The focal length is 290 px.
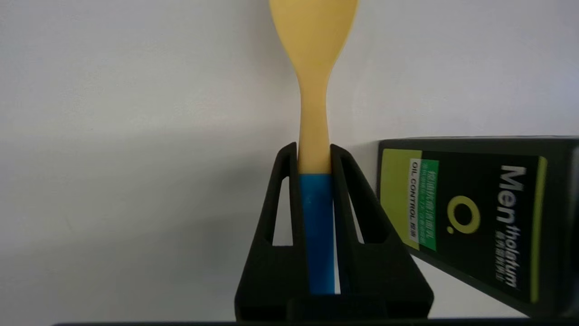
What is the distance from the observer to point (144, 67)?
0.14 metres

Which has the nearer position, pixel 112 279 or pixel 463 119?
pixel 112 279

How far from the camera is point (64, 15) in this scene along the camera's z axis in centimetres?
12.9

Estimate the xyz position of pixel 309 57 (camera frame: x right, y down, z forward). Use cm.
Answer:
(0.6, -4.4, 11.6)

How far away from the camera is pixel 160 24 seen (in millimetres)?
142

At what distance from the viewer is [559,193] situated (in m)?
0.09

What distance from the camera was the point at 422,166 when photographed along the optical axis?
0.15 m

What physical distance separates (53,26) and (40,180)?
0.07 m

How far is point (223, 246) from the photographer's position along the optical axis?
0.16 metres

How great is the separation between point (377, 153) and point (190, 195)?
115mm

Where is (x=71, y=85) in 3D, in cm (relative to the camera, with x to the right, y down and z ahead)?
(-10.1, -3.7, 13.1)

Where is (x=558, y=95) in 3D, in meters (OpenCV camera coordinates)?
(0.222, -0.060, 0.242)

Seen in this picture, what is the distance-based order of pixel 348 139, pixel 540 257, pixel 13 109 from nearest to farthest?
pixel 540 257
pixel 13 109
pixel 348 139

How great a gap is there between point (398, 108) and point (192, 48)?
5.07 inches

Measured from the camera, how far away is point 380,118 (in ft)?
0.61

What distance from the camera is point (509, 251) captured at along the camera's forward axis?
10.7cm

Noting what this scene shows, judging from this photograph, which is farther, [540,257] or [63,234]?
[63,234]

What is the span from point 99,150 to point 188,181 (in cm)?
4.3

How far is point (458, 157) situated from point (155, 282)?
158 mm

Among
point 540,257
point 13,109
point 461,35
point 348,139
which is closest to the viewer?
point 540,257

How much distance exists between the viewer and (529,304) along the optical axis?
4.04 inches

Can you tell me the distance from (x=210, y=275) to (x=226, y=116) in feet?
0.28
